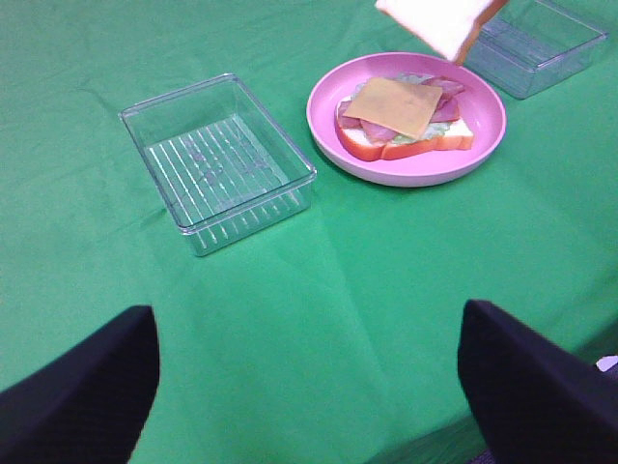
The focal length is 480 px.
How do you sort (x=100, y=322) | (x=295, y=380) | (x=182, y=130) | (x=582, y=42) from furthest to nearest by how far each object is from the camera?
1. (x=582, y=42)
2. (x=182, y=130)
3. (x=100, y=322)
4. (x=295, y=380)

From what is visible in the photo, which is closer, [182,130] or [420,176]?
[420,176]

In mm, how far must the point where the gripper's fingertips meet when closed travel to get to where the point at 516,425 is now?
50

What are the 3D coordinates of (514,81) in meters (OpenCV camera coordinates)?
(0.244, -0.152, 0.566)

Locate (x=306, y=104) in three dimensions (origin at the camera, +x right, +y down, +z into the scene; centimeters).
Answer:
(0.0, -12.8, 57.8)

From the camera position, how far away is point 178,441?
0.34 meters

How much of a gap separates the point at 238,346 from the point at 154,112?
0.28m

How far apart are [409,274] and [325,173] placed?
144 mm

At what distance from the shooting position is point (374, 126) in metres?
0.50

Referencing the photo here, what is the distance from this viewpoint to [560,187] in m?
0.48

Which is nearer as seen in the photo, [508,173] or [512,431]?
[512,431]

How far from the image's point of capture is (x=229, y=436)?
0.34 metres

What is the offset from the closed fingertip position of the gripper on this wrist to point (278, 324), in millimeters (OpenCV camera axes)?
(-23, 61, 269)

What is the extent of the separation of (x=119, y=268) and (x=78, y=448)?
0.37 metres

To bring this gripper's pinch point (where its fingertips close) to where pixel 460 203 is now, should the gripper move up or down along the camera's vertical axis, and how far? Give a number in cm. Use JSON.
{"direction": "up", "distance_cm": 3.9}

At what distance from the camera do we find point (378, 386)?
35.5 cm

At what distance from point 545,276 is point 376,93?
0.842ft

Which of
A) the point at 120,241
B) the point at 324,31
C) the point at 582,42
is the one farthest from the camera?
the point at 324,31

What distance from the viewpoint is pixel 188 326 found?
39.1 centimetres

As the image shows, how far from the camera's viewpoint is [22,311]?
0.41 meters

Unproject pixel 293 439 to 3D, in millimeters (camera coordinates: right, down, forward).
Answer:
(-10, 158, 333)

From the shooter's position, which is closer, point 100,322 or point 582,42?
point 100,322

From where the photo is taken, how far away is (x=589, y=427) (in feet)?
0.23

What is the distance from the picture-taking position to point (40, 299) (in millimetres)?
412

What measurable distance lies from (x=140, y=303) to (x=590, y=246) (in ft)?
1.31

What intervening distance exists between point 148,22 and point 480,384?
738mm

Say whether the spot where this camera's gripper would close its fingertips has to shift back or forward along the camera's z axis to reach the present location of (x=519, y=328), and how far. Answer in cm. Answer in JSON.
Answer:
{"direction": "back", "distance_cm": 2.0}
